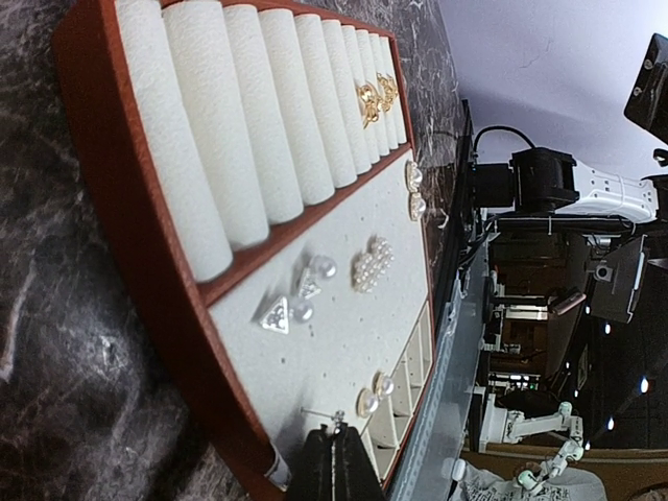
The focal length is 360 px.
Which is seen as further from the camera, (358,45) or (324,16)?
(358,45)

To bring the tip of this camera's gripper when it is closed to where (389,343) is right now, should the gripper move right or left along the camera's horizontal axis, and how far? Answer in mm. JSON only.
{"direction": "right", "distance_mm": 26}

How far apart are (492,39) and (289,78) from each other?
56.7 centimetres

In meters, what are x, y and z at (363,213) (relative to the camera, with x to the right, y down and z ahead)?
(0.013, -0.013, 0.125)

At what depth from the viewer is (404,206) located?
6.49 inches

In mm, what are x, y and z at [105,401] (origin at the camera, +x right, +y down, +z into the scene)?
(-49, 33, 65)

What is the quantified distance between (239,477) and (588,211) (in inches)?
21.26

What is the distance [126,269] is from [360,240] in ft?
0.26

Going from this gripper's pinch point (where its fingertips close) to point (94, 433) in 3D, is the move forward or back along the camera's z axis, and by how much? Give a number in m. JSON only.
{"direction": "back", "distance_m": 0.031}

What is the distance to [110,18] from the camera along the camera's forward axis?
42 millimetres

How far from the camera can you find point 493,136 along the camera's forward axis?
0.61 m

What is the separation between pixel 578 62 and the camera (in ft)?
1.45

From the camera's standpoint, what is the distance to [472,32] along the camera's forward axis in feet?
1.56

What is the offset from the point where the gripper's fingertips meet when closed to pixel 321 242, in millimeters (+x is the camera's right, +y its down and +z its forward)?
(-3, -57, 8)

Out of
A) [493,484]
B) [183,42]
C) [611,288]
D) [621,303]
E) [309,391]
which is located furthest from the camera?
[493,484]

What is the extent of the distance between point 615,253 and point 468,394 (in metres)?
0.54

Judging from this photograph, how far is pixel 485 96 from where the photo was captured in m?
0.56

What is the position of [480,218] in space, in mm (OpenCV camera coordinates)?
(239, -51, 516)

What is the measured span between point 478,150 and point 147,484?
0.71 meters

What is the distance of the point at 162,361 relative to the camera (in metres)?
0.08

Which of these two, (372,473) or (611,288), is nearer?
(372,473)

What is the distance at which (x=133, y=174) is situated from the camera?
53 millimetres

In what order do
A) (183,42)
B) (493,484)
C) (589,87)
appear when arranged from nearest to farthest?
(183,42) → (589,87) → (493,484)

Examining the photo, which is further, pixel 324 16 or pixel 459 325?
pixel 459 325

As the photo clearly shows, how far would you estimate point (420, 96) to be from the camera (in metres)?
0.29

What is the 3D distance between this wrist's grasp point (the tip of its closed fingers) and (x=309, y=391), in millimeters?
16
